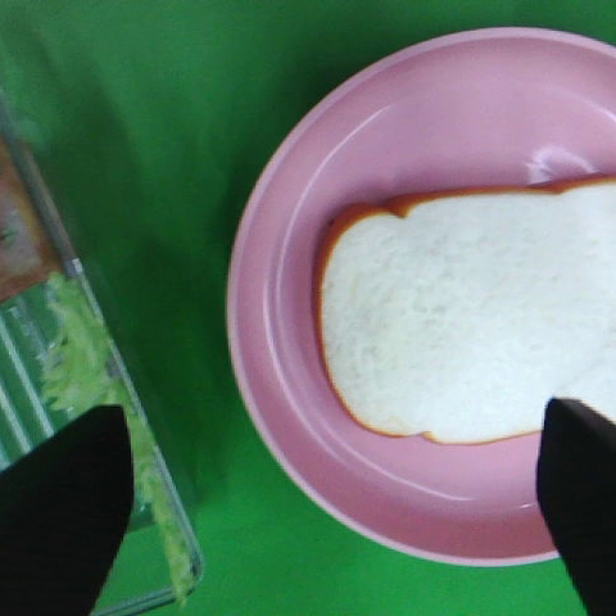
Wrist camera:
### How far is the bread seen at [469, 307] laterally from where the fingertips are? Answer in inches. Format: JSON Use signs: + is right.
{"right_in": 2.1}

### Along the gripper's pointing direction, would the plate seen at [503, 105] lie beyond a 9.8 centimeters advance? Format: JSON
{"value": true}

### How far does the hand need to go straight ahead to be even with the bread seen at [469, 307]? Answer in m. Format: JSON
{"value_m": 0.120}

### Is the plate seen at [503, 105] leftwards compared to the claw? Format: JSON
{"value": false}

